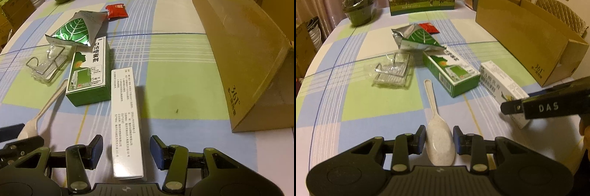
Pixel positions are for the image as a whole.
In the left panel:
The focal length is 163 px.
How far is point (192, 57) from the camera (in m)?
0.234
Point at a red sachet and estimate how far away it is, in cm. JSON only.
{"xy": [117, 11], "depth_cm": 33.0}
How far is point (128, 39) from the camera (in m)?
0.285
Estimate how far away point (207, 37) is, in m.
0.254
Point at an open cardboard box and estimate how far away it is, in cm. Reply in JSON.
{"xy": [244, 54], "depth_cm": 11.9}
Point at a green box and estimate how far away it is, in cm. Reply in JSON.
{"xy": [89, 73], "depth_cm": 21.2}
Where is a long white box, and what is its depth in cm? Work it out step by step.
Pixel: (125, 121)
Opposite edges: (111, 125), (139, 122)
Size in the image = √((139 − 111)² + (125 − 122)²) = 28 px
Real size ≈ 2.6 cm
Distance from the camera = focal length × real size / size in the image = 163 × 2.6 / 28 = 15.1 cm
